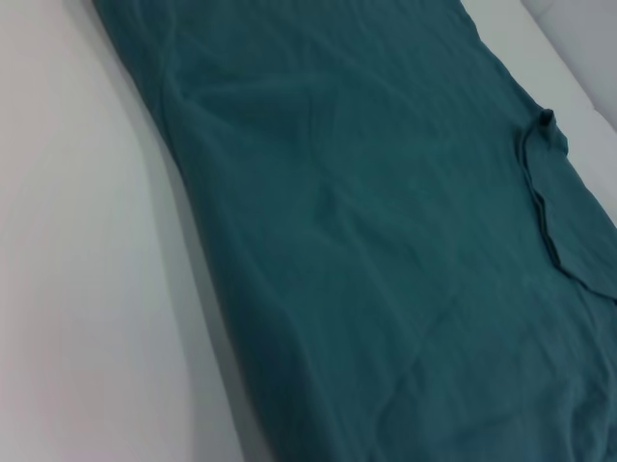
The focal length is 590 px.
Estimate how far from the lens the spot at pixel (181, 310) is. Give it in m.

0.208 m

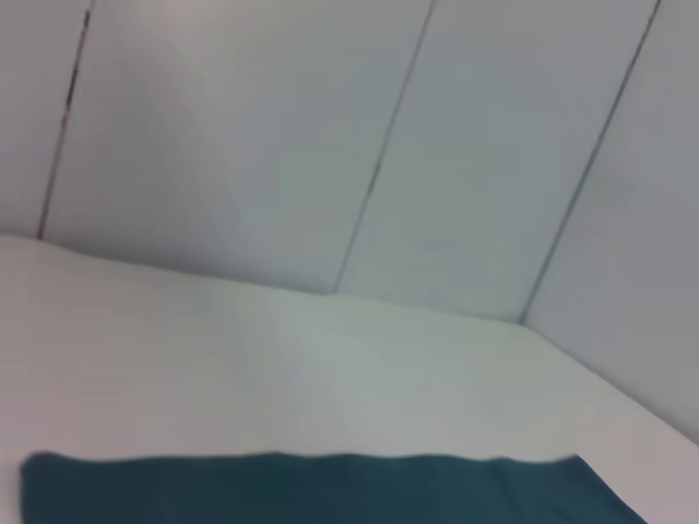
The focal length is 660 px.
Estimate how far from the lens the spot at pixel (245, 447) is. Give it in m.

0.511 m

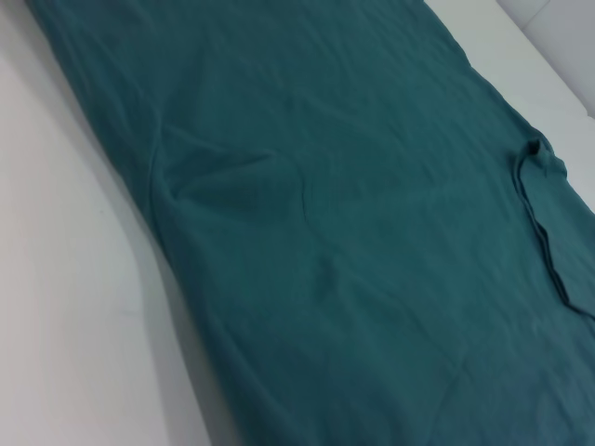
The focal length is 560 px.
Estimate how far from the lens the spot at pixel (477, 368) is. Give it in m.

0.305 m

